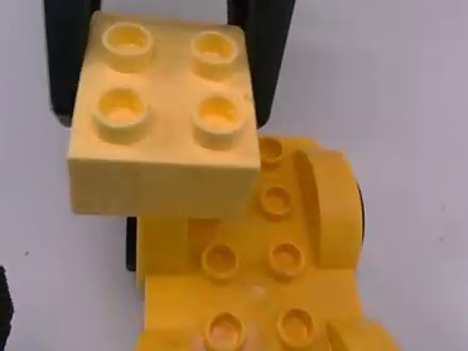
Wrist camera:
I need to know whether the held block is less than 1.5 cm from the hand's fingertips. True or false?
False.
